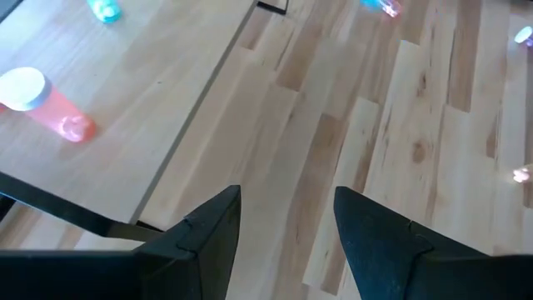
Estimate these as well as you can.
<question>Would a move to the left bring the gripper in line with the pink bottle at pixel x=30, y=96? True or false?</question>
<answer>True</answer>
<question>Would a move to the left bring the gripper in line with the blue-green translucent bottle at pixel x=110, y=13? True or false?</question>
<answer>True</answer>
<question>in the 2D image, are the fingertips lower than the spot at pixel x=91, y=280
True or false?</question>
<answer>False.</answer>
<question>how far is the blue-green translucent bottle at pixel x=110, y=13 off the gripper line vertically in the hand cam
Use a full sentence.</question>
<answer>From the hand camera's perspective, the blue-green translucent bottle at pixel x=110, y=13 is offset from the gripper centerline by 91 mm up.</answer>
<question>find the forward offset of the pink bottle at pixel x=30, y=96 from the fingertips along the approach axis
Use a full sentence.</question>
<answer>The gripper's remaining advance to be level with the pink bottle at pixel x=30, y=96 is 60 mm.</answer>
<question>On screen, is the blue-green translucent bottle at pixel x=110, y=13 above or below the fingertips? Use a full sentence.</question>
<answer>In the photo, the blue-green translucent bottle at pixel x=110, y=13 is above the fingertips.</answer>
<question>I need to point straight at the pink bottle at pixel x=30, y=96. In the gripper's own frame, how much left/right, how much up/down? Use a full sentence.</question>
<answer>To line the gripper up with the pink bottle at pixel x=30, y=96 in its own frame, it should move 148 mm left and 33 mm up.</answer>
